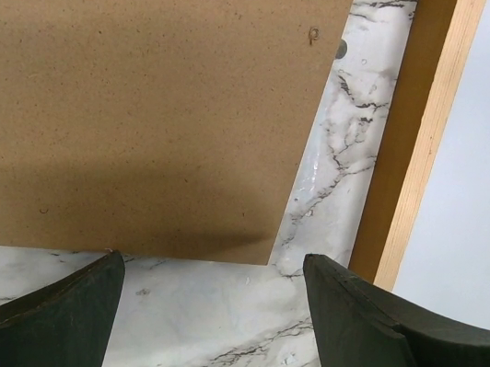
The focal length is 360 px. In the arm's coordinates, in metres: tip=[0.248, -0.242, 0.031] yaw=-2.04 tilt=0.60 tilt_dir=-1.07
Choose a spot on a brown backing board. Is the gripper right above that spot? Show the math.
Brown backing board: pixel (447, 18)
Going straight down, the gripper lands at: (204, 247)
Error right in the image ≈ 0.096 m
Error up in the image ≈ 0.094 m
Image right, in the arm's axes = (cos(yaw), sin(yaw)) = (cos(-2.04), sin(-2.04)) = (-0.452, -0.892)
Image up, in the arm's axes = (-sin(yaw), cos(yaw)) = (0.892, -0.452)
Move = error right · image right + error up · image up = 0.096 · (-0.452, -0.892) + 0.094 · (0.892, -0.452) = (0.040, -0.128) m
Goal = tip + move = (0.248, -0.242) + (0.040, -0.128) = (0.288, -0.370) m
Length of the move = √(0.040² + (-0.128)²) = 0.134 m
Lined up (within 0.02 m)? 0.134 ≥ 0.02, so no
